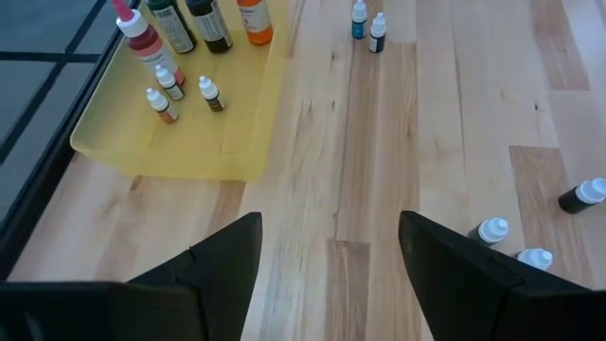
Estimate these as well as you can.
- the dark food coloring bottle seen at 585,195 fingertip range: 0.259m
- the yellow tray seen at 211,146 approach-axis distance ahead of gripper: 0.241m
- the yellow tray seen at 211,146 side-to-side offset from the fingertips: left by 0.117m
